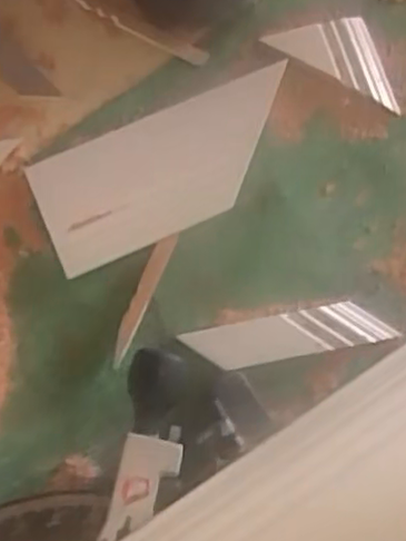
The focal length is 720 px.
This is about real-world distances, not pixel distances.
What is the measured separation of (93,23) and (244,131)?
0.533ft

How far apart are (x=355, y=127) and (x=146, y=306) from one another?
0.746 ft

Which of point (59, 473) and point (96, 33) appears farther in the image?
point (96, 33)

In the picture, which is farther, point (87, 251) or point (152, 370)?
point (87, 251)

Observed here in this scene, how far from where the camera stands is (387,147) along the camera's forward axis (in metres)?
0.594

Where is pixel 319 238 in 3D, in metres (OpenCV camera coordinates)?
(0.092, -0.026, 0.578)

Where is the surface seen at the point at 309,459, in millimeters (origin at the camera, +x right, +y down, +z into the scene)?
(67, 119, 469)

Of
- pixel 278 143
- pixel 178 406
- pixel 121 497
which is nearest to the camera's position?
pixel 121 497

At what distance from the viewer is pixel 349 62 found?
0.596 meters

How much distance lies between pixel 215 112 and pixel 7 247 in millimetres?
200

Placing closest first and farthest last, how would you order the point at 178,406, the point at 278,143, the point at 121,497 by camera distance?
the point at 121,497, the point at 178,406, the point at 278,143

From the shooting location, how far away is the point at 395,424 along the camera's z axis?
18.48 inches

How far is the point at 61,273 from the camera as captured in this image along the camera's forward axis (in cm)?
56.6

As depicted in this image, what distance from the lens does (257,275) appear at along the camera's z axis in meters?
0.566

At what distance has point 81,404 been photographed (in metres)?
0.549

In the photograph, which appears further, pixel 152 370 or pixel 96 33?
pixel 96 33

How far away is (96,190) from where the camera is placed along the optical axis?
1.843 feet

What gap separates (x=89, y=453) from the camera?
54.1cm

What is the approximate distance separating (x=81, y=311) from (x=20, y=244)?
0.244ft

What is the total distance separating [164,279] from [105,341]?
66 millimetres

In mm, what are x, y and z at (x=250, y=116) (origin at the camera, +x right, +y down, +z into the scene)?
(38, -127, 582)

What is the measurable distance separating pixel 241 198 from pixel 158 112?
0.320 ft

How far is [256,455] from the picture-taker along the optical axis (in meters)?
0.474
